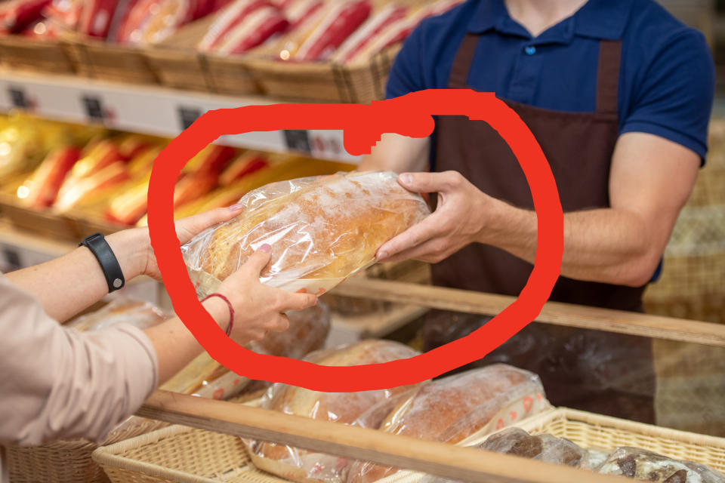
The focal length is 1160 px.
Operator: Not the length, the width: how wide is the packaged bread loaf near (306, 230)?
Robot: The span of the packaged bread loaf near (306, 230) from edge to edge is 0.14m.
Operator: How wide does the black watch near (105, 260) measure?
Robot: From the image, the width of the black watch near (105, 260) is estimated at 0.02m.
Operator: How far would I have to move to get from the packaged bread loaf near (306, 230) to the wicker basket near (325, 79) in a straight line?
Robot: The wicker basket near (325, 79) lies at a distance from the packaged bread loaf near (306, 230) of about 0.78m.
